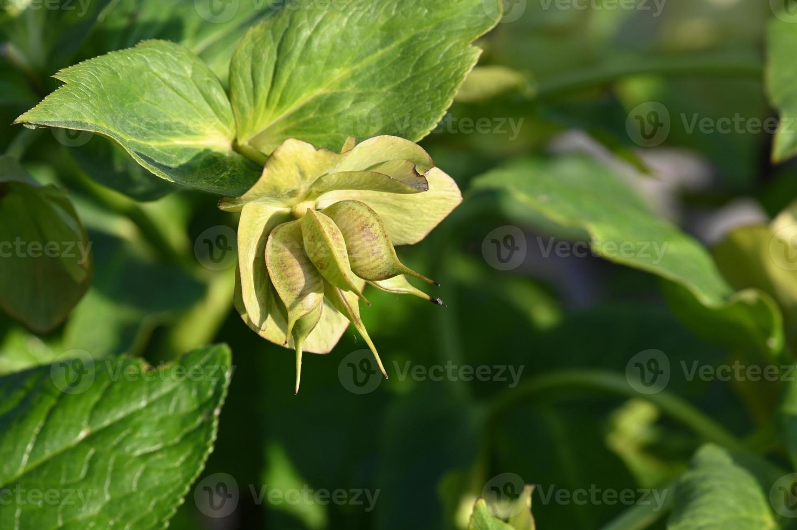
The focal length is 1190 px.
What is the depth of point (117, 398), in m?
0.284
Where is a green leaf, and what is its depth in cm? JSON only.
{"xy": [635, 238], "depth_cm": 33.8}
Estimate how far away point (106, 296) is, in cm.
36.3
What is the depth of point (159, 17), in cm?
30.4
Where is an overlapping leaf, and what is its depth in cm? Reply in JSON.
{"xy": [153, 114], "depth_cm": 26.0}
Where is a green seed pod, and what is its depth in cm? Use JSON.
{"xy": [331, 237], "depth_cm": 24.5}
